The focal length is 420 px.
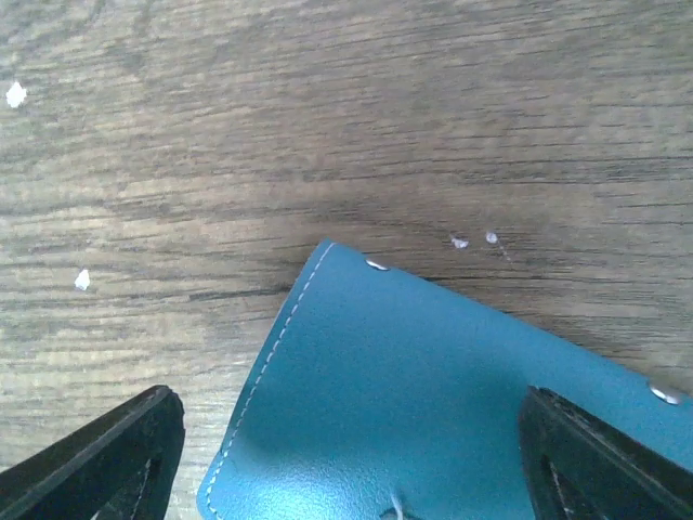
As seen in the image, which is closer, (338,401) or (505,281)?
(338,401)

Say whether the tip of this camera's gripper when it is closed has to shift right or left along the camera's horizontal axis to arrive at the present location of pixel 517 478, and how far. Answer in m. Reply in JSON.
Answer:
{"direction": "right", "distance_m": 0.036}

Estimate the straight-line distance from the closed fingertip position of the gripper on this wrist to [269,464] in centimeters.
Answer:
2.3

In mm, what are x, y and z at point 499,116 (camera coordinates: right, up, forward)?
(41, 38, 112)

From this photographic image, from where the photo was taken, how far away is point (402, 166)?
4.61 inches

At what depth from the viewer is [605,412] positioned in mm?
91

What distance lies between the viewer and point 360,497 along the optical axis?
92 mm

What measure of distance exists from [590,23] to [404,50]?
0.047 meters

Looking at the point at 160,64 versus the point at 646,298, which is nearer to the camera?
the point at 646,298

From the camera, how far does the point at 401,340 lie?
0.093m

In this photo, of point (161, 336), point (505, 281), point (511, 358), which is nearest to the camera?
point (511, 358)

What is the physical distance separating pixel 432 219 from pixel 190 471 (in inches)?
4.29

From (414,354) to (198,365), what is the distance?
0.073 m

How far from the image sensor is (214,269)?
0.129 meters

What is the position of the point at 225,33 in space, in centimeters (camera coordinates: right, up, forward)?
(-3.5, 6.8, 12.5)

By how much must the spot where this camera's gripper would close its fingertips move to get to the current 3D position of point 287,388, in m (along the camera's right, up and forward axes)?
(-0.015, 0.005, 0.001)

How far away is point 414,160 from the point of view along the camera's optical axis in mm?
116

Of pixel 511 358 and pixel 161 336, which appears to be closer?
pixel 511 358

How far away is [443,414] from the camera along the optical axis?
91 millimetres

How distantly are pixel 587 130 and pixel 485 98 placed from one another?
2.7 cm

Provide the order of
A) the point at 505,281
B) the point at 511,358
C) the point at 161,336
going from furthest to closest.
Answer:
the point at 161,336 > the point at 505,281 > the point at 511,358

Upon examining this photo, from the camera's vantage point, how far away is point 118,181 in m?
0.134

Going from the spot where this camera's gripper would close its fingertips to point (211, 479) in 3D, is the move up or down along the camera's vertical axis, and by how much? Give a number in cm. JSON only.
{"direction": "down", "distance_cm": 1.8}

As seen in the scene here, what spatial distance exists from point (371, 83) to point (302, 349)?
2.95 inches

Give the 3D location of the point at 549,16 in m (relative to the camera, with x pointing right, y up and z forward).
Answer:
(0.053, 0.063, 0.108)

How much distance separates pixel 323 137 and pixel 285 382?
68mm

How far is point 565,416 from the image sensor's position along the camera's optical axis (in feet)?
0.251
